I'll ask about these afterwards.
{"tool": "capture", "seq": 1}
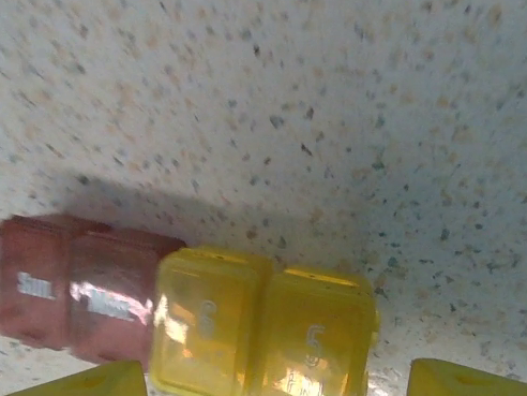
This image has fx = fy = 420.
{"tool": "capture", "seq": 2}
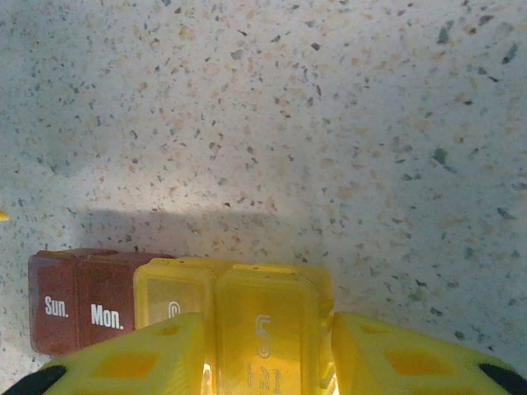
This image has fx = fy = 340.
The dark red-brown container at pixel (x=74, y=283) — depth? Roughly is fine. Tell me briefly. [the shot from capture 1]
12 cm from the camera.
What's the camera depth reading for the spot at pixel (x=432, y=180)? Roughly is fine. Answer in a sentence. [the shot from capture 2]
I'd say 9 cm.
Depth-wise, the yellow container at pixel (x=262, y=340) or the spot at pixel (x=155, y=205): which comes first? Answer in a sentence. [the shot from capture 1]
Pretty sure it's the yellow container at pixel (x=262, y=340).
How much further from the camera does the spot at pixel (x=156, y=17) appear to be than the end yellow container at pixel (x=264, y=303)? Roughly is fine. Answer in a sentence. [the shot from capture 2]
I'd say 4 cm.
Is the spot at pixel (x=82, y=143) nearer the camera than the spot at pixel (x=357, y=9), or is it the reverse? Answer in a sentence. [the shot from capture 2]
The spot at pixel (x=357, y=9) is closer to the camera.
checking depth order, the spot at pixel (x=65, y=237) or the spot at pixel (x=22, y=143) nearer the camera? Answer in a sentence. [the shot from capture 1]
The spot at pixel (x=65, y=237) is in front.
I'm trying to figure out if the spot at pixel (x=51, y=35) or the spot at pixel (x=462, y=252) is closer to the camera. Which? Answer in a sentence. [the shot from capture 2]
The spot at pixel (x=462, y=252) is closer.
